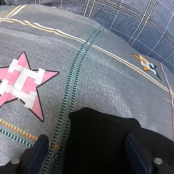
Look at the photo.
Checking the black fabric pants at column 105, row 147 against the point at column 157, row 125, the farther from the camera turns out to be the point at column 157, row 125.
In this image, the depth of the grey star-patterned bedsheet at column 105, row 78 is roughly 20.6 centimetres.
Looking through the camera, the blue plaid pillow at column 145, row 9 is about 28.0 centimetres away.
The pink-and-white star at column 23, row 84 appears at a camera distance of 15.2 centimetres.
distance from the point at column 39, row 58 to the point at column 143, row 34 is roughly 31.5 centimetres
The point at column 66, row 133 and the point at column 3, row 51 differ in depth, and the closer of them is the point at column 66, row 133.
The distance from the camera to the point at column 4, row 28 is 20.2 centimetres.
